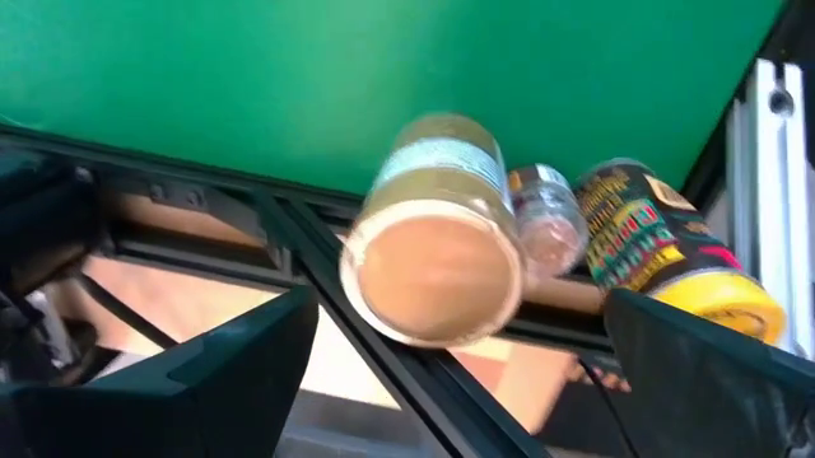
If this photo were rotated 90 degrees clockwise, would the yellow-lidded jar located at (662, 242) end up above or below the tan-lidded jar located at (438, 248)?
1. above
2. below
2
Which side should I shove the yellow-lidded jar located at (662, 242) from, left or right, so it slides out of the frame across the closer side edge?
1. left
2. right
1
